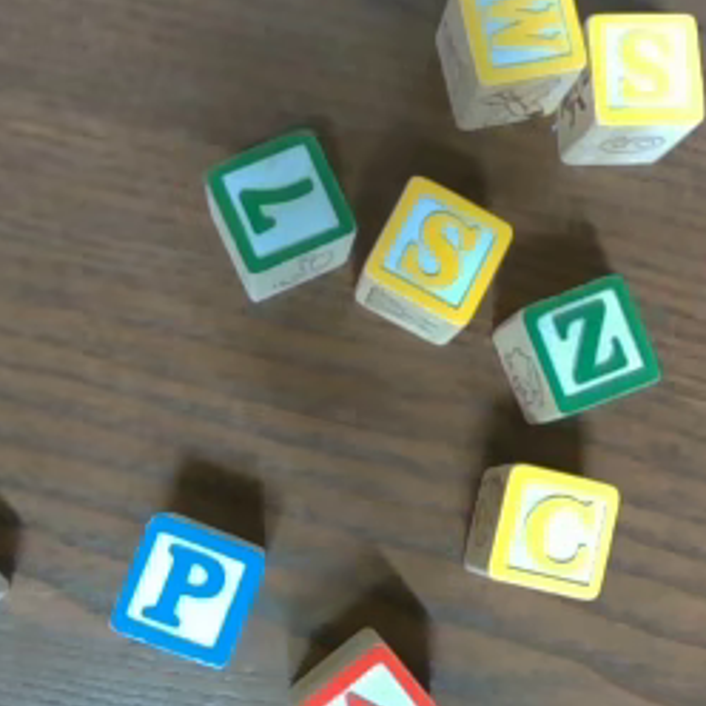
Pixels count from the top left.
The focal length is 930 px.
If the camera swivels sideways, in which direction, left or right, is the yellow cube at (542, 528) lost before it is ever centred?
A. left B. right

A

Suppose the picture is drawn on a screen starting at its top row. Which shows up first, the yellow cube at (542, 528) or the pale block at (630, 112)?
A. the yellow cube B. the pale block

B

